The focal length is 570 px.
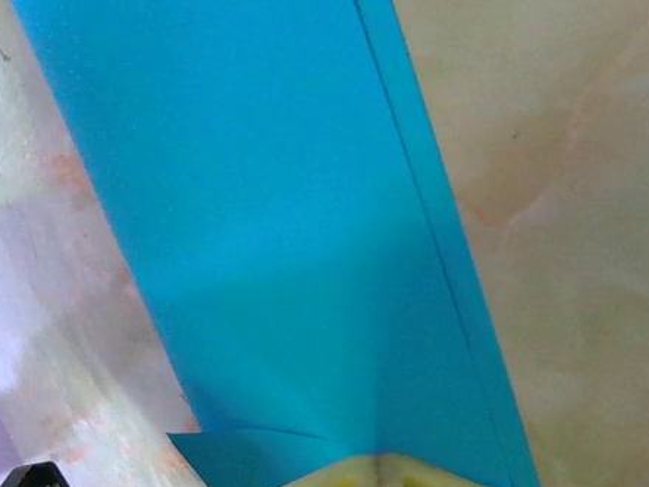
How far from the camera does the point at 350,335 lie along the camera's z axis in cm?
8.6

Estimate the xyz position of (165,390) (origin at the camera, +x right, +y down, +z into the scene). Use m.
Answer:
(-0.045, 0.042, 0.166)

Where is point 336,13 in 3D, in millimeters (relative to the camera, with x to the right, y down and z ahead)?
(2, -26, 66)

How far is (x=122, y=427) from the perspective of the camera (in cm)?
22.1

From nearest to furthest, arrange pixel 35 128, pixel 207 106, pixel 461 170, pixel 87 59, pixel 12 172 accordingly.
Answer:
1. pixel 461 170
2. pixel 207 106
3. pixel 87 59
4. pixel 35 128
5. pixel 12 172

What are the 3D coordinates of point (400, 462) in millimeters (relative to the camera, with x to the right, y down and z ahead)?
(11, 33, 84)

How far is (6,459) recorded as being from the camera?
2.221 ft

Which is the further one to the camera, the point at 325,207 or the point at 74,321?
the point at 74,321

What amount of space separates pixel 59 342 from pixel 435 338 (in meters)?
0.222

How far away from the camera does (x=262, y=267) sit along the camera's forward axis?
98 mm

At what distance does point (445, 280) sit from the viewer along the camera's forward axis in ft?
0.223

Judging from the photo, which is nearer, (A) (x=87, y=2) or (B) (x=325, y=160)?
(B) (x=325, y=160)

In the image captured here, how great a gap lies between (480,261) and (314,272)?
0.030 m

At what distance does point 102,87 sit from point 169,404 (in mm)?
92

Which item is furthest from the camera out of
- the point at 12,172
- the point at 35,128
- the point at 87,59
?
the point at 12,172

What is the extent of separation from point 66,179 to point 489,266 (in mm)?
140

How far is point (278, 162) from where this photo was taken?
84mm

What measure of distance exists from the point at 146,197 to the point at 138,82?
25 mm

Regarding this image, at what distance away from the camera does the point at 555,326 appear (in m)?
0.059

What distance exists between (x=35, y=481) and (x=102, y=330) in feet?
0.175

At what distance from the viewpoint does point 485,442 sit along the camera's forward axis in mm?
72

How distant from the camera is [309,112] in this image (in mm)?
76
